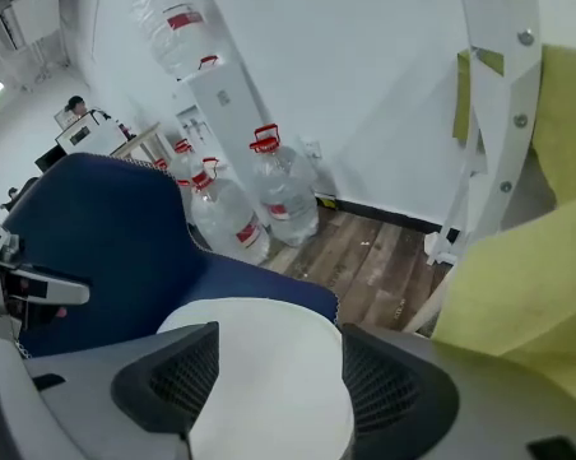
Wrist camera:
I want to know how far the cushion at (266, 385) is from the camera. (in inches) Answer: Estimated at 9.8 inches.
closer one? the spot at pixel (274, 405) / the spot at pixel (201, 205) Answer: It looks like the spot at pixel (274, 405) is nearer.
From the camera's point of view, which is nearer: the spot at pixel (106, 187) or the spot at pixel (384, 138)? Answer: The spot at pixel (106, 187) is nearer the lens.
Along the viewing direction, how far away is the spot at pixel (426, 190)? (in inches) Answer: 27.3 inches or so.
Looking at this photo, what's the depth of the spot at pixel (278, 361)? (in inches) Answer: 10.6 inches from the camera.
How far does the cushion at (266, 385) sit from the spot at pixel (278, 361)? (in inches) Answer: Looks like 1.7 inches.
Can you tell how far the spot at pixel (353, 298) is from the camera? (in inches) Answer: Looks like 29.9 inches.
